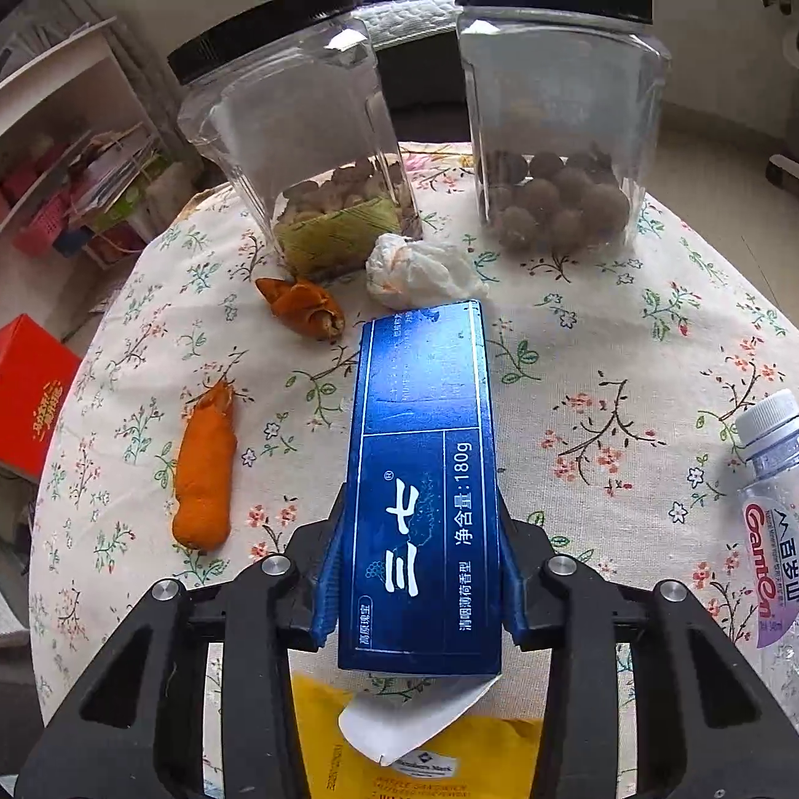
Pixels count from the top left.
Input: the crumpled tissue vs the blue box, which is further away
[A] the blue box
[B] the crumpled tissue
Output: B
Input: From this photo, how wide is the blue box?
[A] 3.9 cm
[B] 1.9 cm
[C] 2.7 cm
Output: A
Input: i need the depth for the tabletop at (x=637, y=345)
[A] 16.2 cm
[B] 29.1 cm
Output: A
